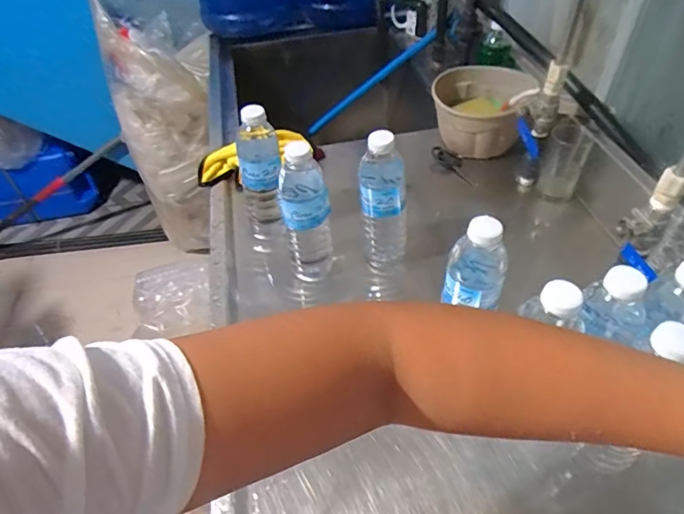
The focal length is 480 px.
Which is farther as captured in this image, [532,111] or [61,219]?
[61,219]

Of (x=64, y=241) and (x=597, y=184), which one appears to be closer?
(x=597, y=184)

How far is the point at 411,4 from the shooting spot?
1.155 meters

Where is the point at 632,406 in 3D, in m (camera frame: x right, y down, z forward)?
(0.153, 0.078, 0.251)

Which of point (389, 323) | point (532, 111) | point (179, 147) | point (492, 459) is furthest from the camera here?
point (179, 147)

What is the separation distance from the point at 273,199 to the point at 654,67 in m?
0.587

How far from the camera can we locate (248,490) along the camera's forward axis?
48.5 centimetres

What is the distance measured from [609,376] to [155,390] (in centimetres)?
22.4

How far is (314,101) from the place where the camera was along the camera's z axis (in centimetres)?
139.0

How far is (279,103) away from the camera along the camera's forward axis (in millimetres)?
1371

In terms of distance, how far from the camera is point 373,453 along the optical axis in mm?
516

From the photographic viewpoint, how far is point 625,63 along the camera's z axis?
0.736 metres

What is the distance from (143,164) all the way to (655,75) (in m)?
1.323

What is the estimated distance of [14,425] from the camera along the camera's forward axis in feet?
0.518

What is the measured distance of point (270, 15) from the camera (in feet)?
3.753

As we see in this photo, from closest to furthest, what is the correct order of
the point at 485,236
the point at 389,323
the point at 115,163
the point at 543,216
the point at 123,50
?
the point at 389,323 < the point at 485,236 < the point at 543,216 < the point at 123,50 < the point at 115,163

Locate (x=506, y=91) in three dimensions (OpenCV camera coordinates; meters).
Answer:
(0.315, -0.315, 0.911)

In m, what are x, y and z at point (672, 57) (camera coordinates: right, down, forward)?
(0.467, -0.282, 0.676)

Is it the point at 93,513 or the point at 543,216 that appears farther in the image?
the point at 543,216

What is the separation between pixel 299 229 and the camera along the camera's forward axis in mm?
619

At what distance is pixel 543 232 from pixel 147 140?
1092mm

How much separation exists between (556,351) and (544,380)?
0.017 meters

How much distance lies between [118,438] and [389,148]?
46.4 centimetres
